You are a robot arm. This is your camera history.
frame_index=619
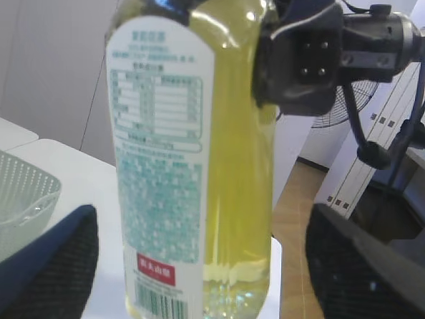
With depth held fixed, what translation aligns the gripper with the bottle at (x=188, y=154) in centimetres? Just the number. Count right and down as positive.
-0.5, -2.4

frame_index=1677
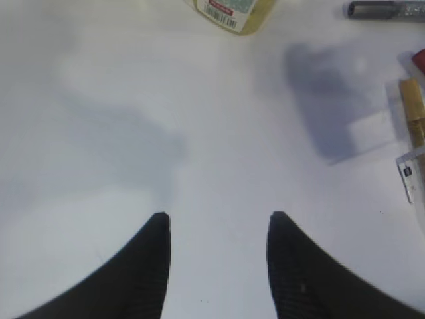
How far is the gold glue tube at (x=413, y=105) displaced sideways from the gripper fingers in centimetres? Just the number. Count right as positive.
15.3

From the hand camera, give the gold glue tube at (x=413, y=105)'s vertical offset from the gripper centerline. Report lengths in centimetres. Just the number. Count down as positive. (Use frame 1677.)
-1.2

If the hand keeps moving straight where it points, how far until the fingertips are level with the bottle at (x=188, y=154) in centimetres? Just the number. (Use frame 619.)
0.9

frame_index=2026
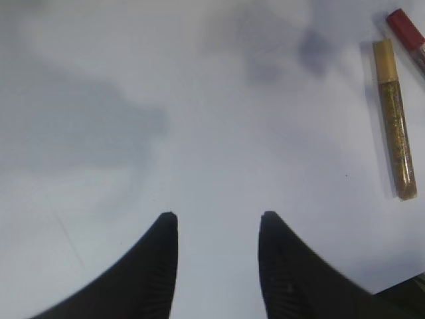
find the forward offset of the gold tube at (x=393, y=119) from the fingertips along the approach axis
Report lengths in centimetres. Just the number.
14.9

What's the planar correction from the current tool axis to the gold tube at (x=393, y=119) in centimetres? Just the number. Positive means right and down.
13.9, -0.1

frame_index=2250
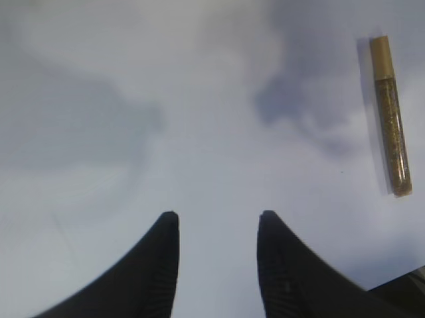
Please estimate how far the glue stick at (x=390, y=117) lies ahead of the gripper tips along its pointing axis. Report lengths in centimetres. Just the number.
15.0

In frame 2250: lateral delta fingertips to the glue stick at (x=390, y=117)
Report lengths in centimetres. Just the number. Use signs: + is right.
13.6

